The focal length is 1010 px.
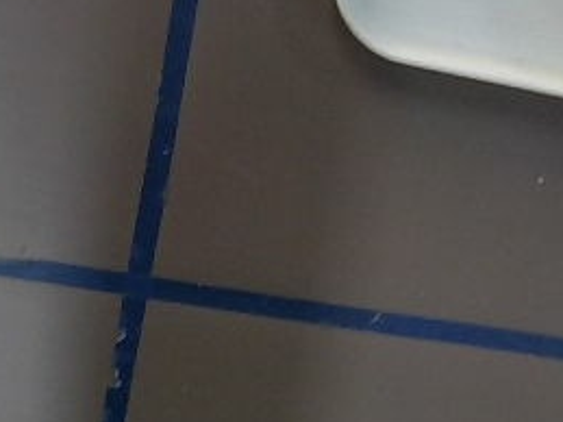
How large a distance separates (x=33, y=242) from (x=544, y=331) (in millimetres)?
219

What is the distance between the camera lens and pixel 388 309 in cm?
43.3

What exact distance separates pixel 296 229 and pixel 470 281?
0.255 ft

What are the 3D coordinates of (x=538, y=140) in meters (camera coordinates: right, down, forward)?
(0.103, -0.029, 0.427)

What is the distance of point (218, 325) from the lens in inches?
16.65

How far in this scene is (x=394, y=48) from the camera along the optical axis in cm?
40.0

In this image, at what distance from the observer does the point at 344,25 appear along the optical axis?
40.3 centimetres

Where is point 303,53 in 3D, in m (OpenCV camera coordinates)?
(0.008, -0.062, 0.403)

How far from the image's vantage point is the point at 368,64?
408mm

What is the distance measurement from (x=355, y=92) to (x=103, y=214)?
0.11 meters

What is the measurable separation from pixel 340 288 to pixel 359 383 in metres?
0.04

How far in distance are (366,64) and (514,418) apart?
0.553 ft

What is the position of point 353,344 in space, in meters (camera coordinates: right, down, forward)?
(0.030, 0.057, 0.434)

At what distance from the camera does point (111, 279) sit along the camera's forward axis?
1.348 ft

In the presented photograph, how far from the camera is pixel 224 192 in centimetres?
41.0

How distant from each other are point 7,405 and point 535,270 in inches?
9.04

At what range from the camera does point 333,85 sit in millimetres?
408

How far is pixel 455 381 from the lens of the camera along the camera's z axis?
445 millimetres
